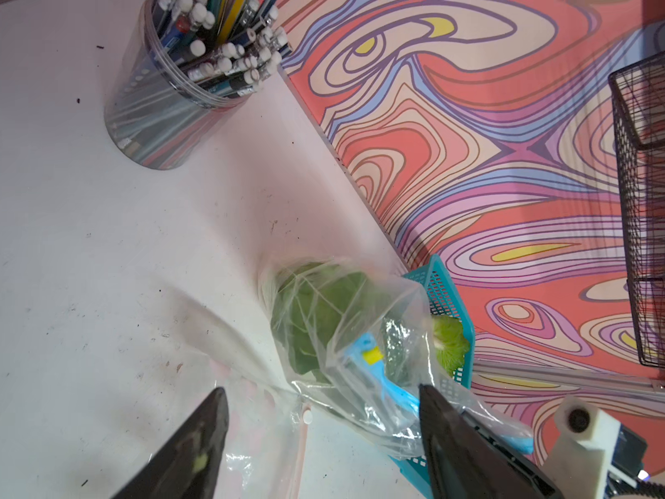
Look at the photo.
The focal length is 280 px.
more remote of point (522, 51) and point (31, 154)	point (522, 51)
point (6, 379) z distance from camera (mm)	200
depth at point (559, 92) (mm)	390
